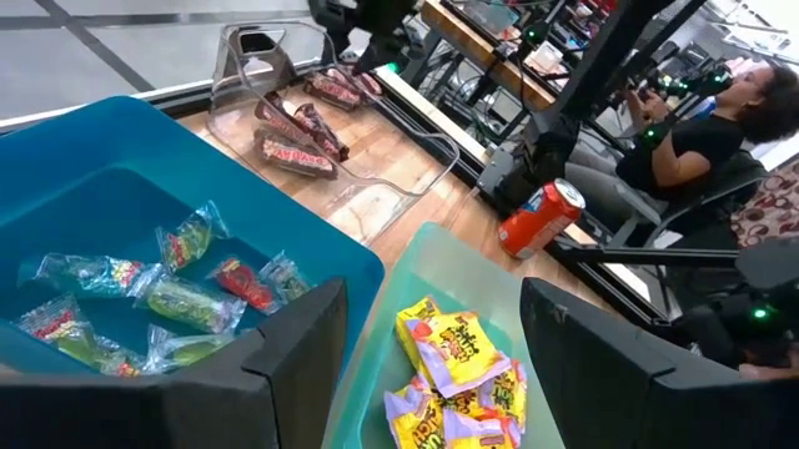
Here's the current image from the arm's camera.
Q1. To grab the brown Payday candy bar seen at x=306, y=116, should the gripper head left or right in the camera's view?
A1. left

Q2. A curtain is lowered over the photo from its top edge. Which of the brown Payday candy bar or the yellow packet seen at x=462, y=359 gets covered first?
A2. the brown Payday candy bar

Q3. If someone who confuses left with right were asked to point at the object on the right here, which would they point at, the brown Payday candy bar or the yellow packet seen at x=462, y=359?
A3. the brown Payday candy bar

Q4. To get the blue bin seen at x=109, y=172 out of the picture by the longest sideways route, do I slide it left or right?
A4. right

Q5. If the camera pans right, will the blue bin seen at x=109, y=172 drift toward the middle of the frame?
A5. no

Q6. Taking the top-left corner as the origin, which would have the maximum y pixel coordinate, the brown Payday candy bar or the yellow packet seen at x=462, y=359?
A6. the yellow packet

